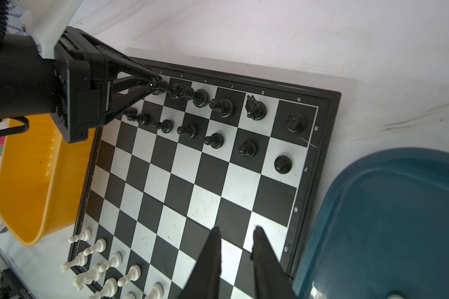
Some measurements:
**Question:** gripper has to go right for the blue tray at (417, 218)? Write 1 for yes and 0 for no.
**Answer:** 1

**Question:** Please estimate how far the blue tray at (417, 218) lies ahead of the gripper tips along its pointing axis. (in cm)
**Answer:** Along where the gripper points, the separation between its tips and the blue tray at (417, 218) is 4.5 cm.

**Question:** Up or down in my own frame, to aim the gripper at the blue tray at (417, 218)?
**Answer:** To aim directly at the blue tray at (417, 218), the end effector must shift, in its own frame, down.

